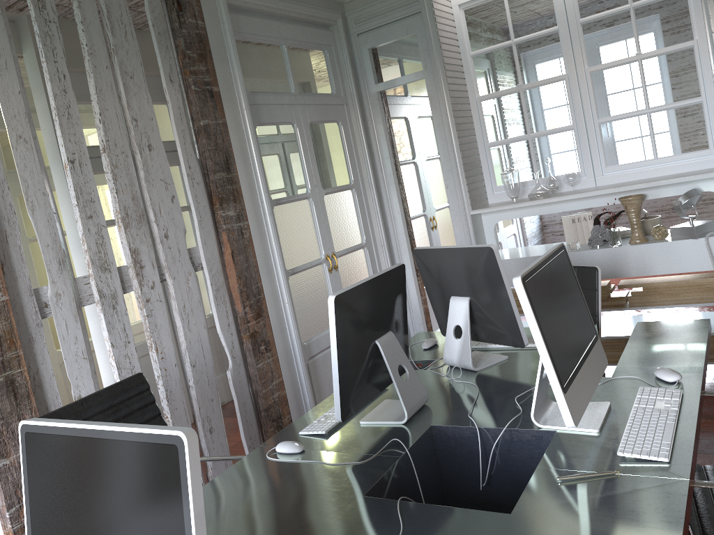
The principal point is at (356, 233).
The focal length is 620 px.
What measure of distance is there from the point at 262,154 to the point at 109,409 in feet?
5.77

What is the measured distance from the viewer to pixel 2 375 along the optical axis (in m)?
2.11

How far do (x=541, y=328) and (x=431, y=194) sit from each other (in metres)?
3.66

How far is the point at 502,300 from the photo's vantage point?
7.57 ft

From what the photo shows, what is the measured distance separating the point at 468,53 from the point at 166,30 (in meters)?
2.15

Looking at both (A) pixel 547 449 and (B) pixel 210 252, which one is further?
(B) pixel 210 252

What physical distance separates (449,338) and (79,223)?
155cm

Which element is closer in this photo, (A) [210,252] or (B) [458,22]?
(A) [210,252]

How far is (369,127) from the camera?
437 centimetres

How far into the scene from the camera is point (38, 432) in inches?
46.1

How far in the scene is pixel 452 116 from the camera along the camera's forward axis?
4057mm

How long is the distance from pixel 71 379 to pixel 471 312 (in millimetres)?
1567

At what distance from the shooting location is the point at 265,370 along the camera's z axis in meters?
3.19

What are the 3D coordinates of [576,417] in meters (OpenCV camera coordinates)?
(0.58, 0.48, 1.61)

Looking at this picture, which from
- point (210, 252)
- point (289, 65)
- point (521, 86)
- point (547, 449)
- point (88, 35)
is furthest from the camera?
point (521, 86)

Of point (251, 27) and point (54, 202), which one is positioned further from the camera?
point (251, 27)

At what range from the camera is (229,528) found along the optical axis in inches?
62.7

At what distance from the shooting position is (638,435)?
1.61 m

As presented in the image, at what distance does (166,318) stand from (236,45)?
62.0 inches

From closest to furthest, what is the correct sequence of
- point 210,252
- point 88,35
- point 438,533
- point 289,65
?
point 438,533
point 88,35
point 210,252
point 289,65

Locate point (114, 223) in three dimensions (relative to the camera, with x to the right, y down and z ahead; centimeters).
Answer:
(-172, -6, 436)

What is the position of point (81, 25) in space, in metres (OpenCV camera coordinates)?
(-1.16, -0.87, 2.59)

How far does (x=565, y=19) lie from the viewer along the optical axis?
12.8 ft
